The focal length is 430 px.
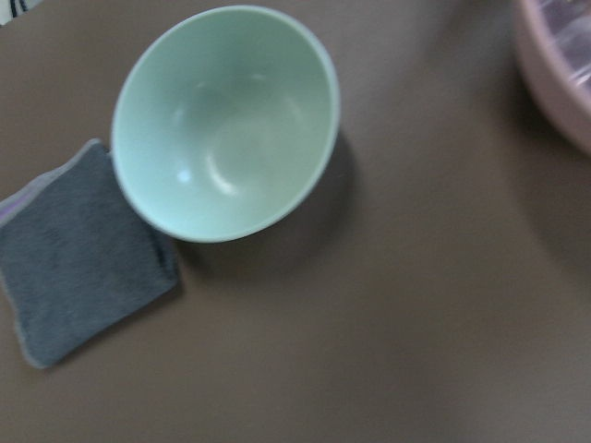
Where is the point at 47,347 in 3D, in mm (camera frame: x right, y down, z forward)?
(-178, 91, 304)

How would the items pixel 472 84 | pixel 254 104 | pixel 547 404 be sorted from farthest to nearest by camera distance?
pixel 254 104 → pixel 472 84 → pixel 547 404

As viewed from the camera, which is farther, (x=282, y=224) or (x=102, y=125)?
(x=102, y=125)

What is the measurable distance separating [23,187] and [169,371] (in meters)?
0.192

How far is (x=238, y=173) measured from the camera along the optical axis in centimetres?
28.7

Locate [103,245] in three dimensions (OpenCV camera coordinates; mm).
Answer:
(-134, 17, 297)

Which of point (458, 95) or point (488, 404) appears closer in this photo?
point (488, 404)

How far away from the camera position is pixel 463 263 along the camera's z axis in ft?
0.821

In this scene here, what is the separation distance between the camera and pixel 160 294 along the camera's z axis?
0.281 meters

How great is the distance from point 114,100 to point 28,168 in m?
0.091

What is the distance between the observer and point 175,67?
0.905 feet

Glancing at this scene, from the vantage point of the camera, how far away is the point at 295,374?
0.860 ft

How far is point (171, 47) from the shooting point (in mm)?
267

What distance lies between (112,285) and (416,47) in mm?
253

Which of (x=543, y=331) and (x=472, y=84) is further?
(x=472, y=84)

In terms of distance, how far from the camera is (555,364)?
0.234m

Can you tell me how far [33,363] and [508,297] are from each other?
320 mm

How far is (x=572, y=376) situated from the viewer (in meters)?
0.232

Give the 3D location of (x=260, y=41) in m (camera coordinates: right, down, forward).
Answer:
(-0.022, -0.111, 0.265)

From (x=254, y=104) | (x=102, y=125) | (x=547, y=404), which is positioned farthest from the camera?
(x=102, y=125)

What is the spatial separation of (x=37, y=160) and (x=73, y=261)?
0.319ft

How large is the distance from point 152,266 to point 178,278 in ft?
0.063

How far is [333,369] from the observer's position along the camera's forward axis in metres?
0.258
